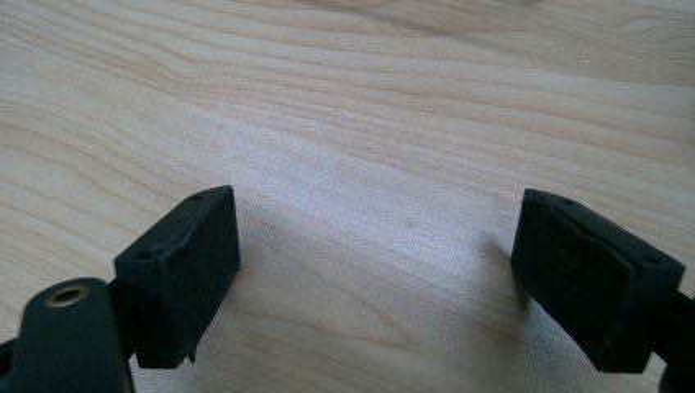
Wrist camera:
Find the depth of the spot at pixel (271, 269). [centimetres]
10.2 centimetres
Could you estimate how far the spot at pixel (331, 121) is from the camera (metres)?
0.126 metres
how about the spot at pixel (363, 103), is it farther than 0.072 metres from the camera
yes
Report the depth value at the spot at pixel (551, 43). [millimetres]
144 millimetres
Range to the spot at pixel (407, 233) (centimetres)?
10.7 centimetres
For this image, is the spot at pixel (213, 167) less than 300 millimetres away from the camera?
yes
